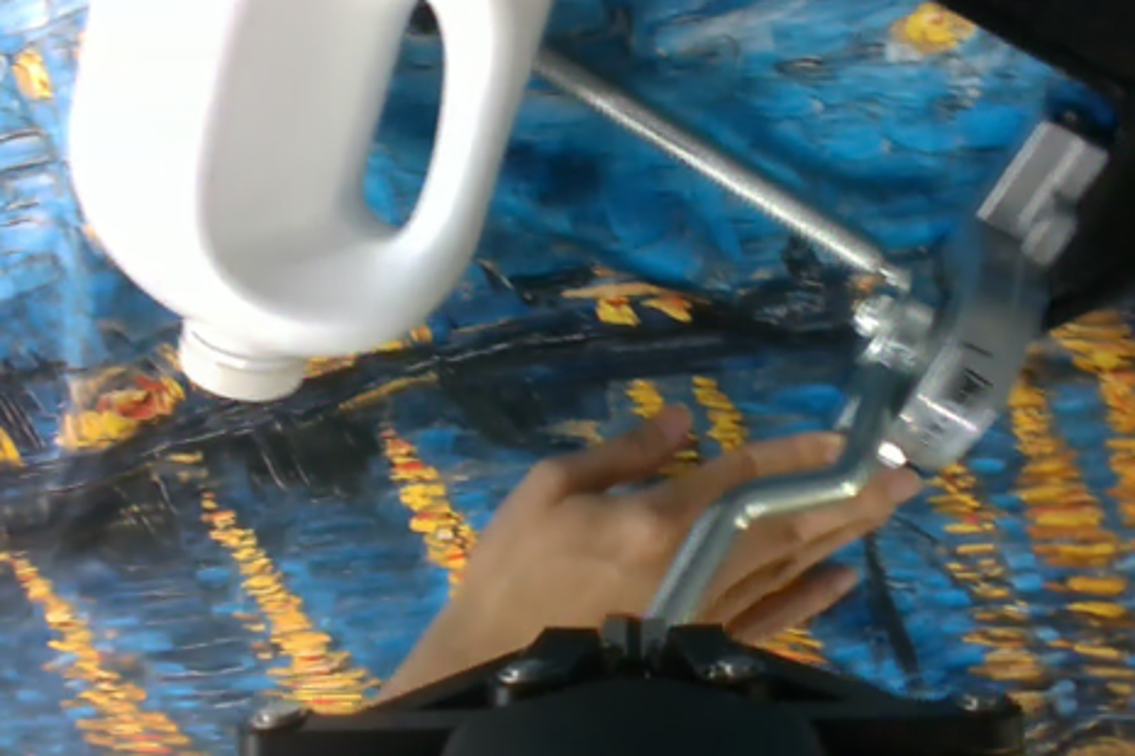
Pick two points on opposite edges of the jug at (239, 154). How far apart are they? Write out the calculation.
Real span ~ 12.4 cm
Endpoints: (69, 154), (501, 154)
Span in pixels = 501 - 69 = 432 px
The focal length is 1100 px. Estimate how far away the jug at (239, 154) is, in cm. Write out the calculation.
Distance = focal length * real span / span in pixels = 1100 * 12.4 / 432 = 31.6 cm
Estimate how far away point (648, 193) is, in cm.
40.7
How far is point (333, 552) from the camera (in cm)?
53.0
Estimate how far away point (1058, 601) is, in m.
0.45
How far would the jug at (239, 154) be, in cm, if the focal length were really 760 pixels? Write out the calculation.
Distance = focal length * real span / span in pixels = 760 * 12.4 / 432 = 21.8 cm
